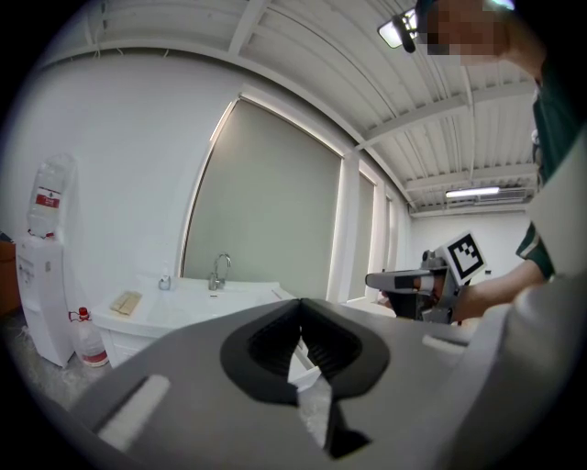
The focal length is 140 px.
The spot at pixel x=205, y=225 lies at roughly 928 mm from the camera.
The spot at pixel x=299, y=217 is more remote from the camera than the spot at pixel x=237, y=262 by 372 mm.
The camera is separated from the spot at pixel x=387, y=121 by 1350 mm.
